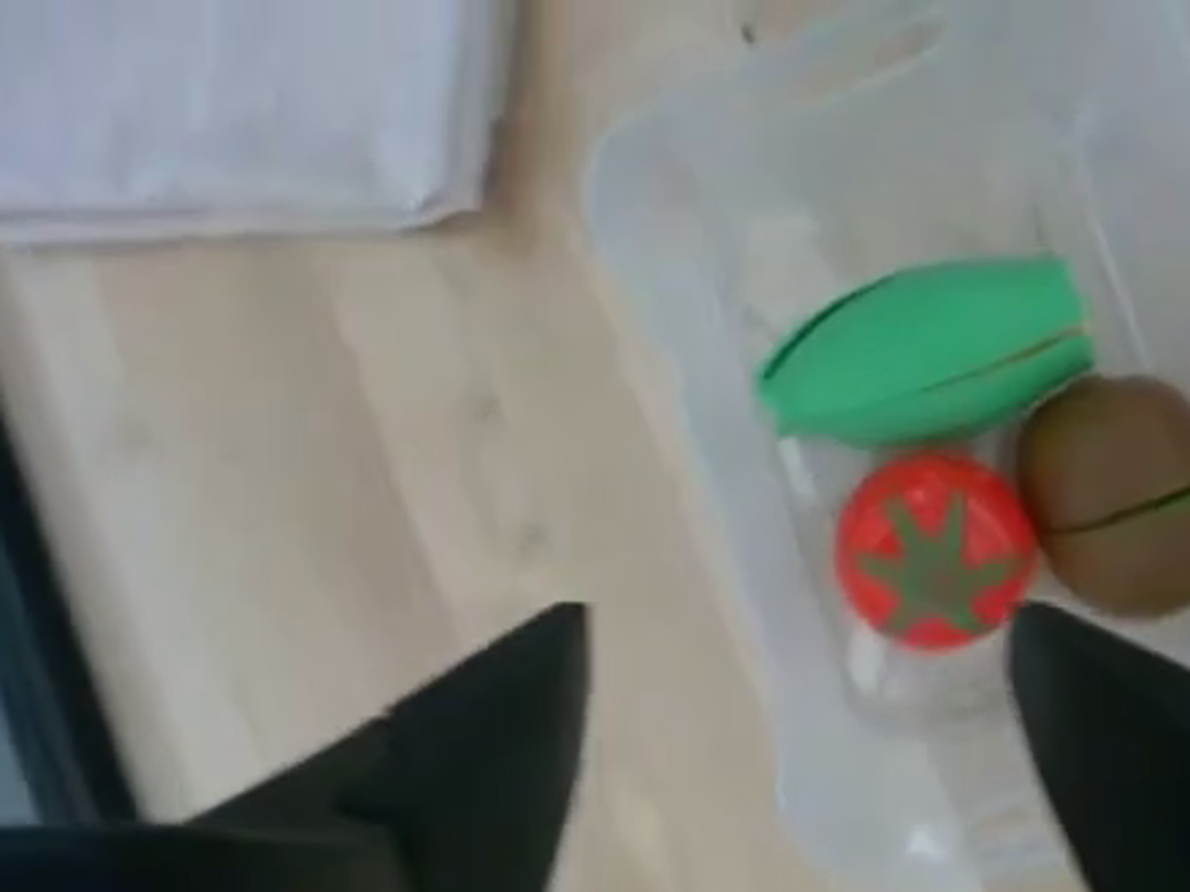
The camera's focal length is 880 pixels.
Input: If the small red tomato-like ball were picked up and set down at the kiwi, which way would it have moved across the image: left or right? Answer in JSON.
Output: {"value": "right"}
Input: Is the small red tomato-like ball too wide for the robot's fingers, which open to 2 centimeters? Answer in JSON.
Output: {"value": true}
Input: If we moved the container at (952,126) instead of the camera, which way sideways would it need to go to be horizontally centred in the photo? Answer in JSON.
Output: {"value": "left"}
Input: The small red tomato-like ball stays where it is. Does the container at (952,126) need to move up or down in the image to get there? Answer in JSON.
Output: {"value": "down"}
